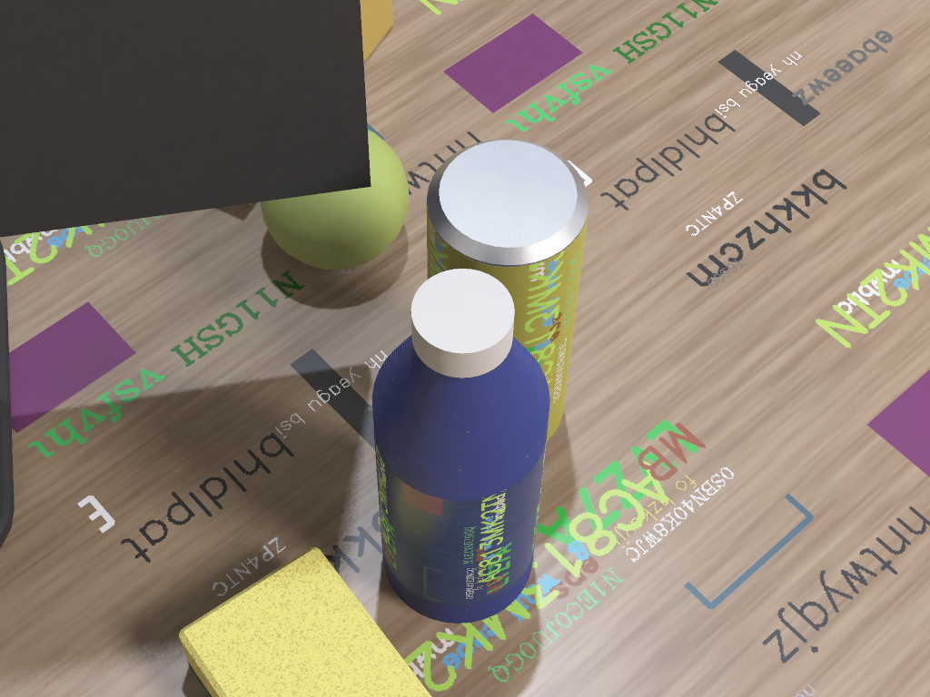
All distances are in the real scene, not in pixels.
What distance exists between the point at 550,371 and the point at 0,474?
0.211 meters

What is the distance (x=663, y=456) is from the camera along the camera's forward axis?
614mm

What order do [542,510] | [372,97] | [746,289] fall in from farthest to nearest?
[372,97], [746,289], [542,510]

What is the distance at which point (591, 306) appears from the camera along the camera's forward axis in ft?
2.143

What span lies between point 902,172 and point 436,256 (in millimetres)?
270

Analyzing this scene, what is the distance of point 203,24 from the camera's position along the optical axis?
0.486m

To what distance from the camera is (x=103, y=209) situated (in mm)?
549

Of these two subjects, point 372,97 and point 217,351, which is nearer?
point 217,351

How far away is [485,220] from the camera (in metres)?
0.507

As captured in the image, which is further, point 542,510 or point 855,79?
point 855,79

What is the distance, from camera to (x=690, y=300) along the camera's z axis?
655mm

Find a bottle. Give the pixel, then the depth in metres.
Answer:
(460, 451), 0.478 metres

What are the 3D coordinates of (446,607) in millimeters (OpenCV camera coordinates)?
(-7, 92, 564)

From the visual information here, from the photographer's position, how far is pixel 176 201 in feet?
1.813

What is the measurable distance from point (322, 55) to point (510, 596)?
20.5 centimetres

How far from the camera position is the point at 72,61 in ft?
1.603

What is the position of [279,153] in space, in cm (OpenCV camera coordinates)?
(-6.4, -6.7, 54.2)

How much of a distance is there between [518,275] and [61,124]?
0.510ft
